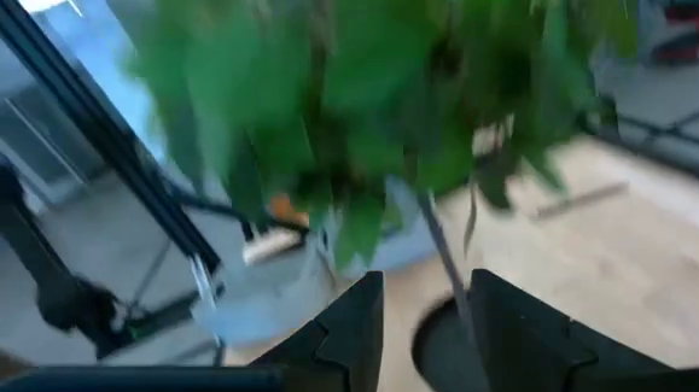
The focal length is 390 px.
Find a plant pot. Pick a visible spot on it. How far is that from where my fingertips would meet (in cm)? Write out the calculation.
Where the fingertips would meet: at (425, 285), depth: about 10.9 cm
Plant pot: at (278, 299), depth: about 53.2 cm
Forward = object depth - fingertip depth = 53.2 - 10.9 = 42.3 cm
Right of the fingertips: about -16.0 cm
Down from the fingertips: about 9.1 cm
Total distance = sqrt(forward^2 + right^2 + down^2) = sqrt(42.3^2 + (-16.0)^2 + 9.1^2) = 46.1 cm
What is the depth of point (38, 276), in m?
0.629
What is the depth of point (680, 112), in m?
2.168
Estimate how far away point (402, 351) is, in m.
0.479
